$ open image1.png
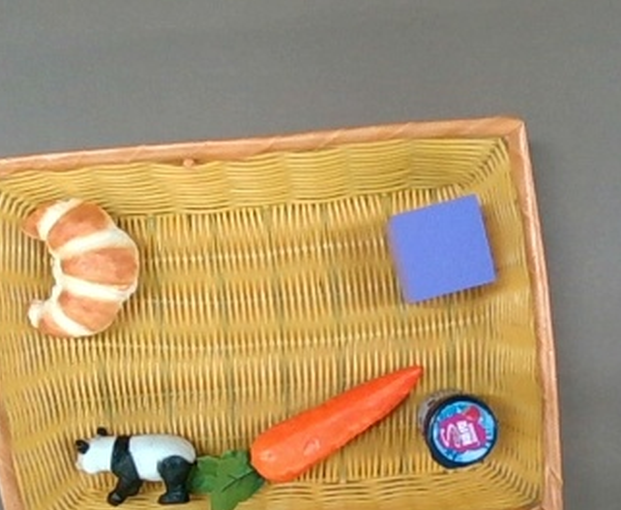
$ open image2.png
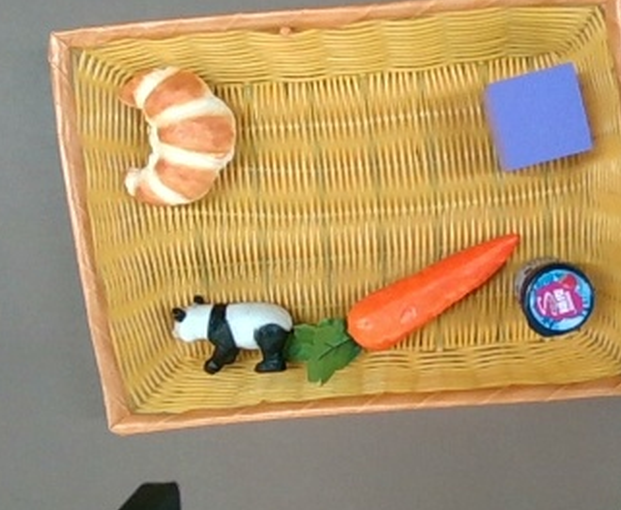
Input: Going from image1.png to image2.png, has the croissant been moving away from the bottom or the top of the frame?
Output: the bottom
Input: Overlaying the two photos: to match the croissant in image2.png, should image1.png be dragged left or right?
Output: right
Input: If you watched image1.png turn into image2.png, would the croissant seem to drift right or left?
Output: right
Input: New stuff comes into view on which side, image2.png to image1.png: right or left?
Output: right
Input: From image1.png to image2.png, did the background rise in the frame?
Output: yes
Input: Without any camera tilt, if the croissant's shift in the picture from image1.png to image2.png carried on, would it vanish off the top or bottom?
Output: top
